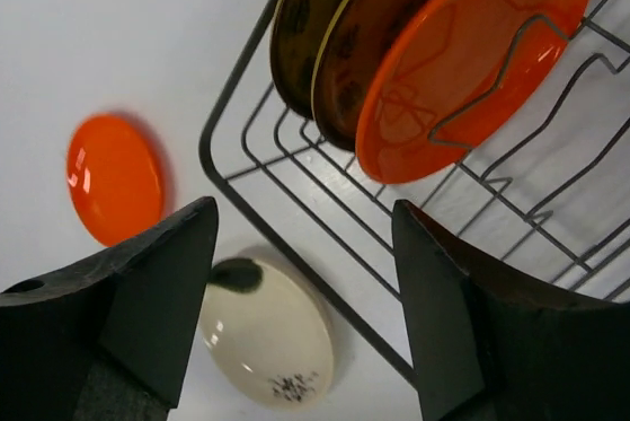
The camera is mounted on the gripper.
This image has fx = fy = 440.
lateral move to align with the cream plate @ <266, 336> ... left 4.5 cm
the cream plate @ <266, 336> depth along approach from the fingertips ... 5.4 cm
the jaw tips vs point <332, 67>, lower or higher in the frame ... lower
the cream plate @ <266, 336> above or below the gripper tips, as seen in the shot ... below
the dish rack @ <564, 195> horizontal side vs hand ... right
